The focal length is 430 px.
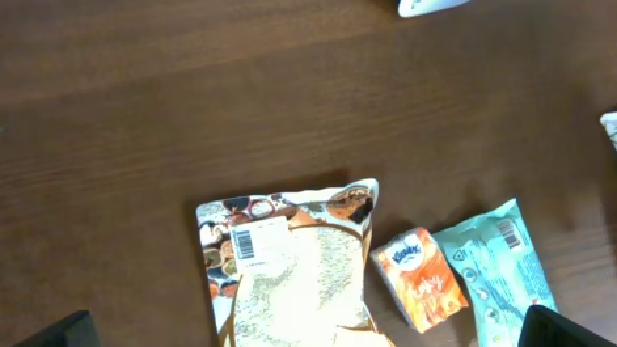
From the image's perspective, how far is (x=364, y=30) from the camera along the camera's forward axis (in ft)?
1.36

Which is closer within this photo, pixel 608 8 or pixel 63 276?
pixel 63 276

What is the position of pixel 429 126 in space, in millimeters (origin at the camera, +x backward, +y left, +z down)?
(-402, -114, -45)

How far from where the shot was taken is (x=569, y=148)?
41.1 centimetres

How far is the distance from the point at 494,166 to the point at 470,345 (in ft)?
0.54

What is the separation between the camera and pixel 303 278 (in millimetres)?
346

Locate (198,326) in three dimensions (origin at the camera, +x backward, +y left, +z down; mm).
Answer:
(-351, 91, 127)

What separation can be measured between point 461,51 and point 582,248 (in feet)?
0.72

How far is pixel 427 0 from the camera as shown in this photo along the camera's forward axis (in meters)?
0.40

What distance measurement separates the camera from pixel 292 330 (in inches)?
13.48

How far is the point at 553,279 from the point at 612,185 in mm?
114

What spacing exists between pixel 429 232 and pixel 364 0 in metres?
0.23

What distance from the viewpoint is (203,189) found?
14.67 inches

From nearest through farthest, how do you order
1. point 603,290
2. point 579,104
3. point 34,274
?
point 34,274 → point 603,290 → point 579,104

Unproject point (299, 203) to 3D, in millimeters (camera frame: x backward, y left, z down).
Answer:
(-361, 8, 26)

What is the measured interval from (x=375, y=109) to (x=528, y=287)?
0.667ft

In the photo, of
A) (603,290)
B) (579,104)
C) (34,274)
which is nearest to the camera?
(34,274)

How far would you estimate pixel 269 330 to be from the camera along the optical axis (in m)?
0.34

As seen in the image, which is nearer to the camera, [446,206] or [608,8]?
[446,206]

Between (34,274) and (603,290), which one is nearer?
(34,274)

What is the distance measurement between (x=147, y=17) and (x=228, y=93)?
0.346ft

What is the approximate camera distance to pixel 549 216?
39.7 centimetres

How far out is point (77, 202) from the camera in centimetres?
36.1
